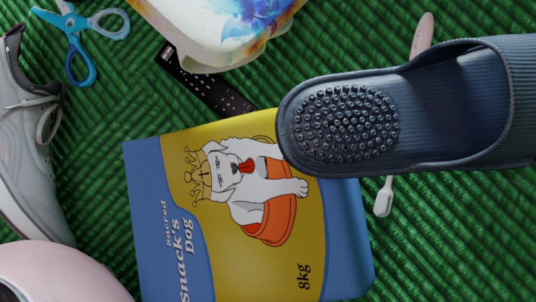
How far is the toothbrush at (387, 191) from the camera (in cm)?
57.0
